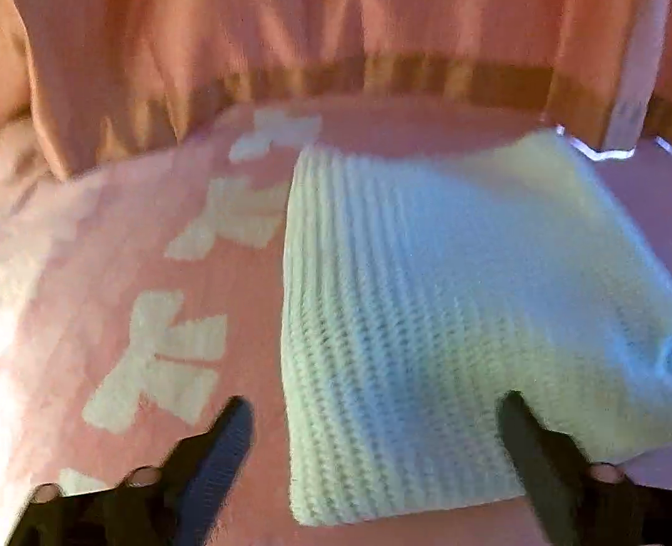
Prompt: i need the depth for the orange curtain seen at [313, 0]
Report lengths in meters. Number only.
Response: 0.331

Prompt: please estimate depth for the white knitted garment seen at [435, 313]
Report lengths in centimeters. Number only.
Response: 15.7

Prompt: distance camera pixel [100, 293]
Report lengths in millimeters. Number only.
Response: 272

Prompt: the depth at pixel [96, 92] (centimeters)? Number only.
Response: 34.2

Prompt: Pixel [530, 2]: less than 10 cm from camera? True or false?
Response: False.

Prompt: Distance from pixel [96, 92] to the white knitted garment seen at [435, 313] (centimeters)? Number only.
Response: 43.0

